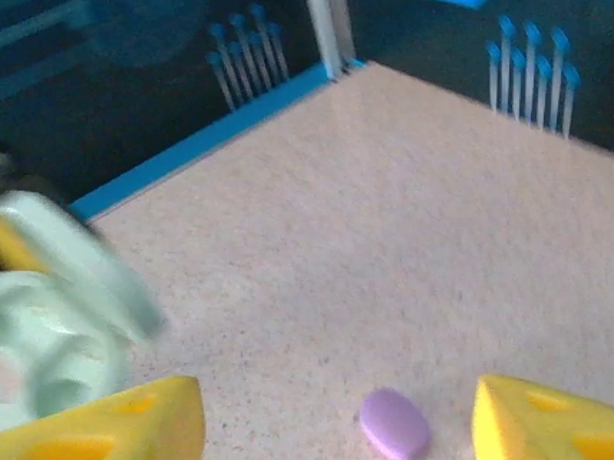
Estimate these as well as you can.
Question: Tell me the distance from the viewpoint to the case at column 19, row 348. Tell me briefly.
Answer: 170 mm or so.

Question: What's the straight distance from the surface at column 312, row 373 over to the case at column 19, row 348? Tell me briefly.
Answer: Somewhere around 371 mm.

Question: What is the distance between the camera and the surface at column 312, row 373? Answer in a sentence.
Answer: The surface at column 312, row 373 sits about 517 mm away.

Question: the surface at column 320, row 379 further from lens than the surface at column 23, row 80
Reply YES or NO.
Answer: NO

Question: Checking: how far is the surface at column 108, row 26 from my camera right now? Tell me briefly.
Answer: Roughly 741 mm from the viewpoint.

Question: what is distance of the surface at column 12, row 78 to the camera
Answer in a sentence.
Answer: It's about 705 mm away.

Question: How far off is the surface at column 23, row 80 from the surface at column 320, row 379? Answer in a sentence.
Answer: They're about 533 mm apart.

